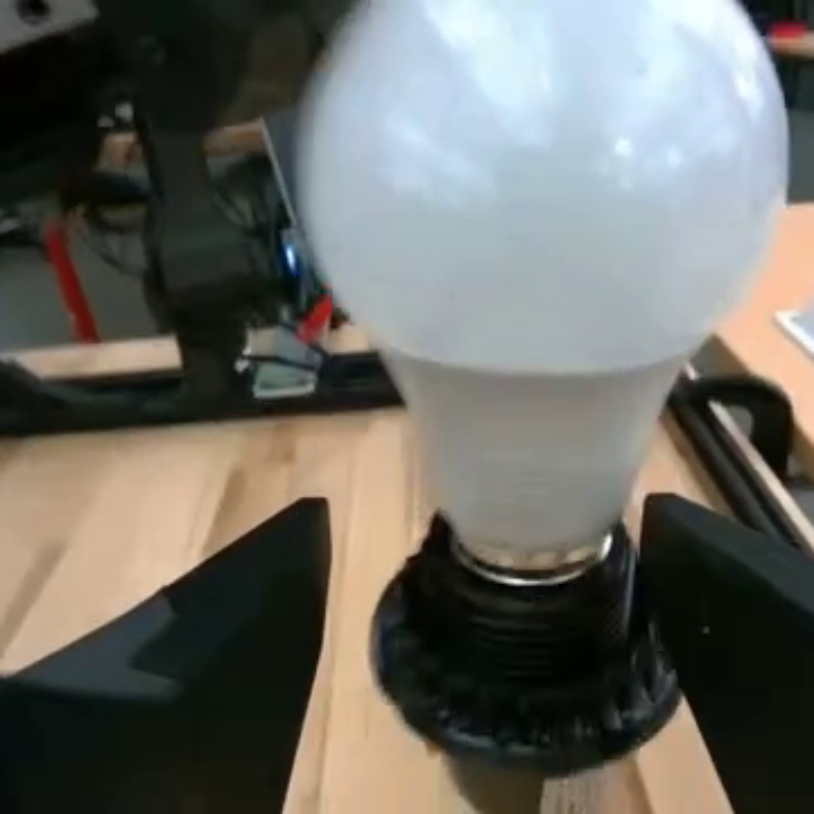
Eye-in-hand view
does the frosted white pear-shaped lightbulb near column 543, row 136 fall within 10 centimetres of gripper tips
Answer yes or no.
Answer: yes
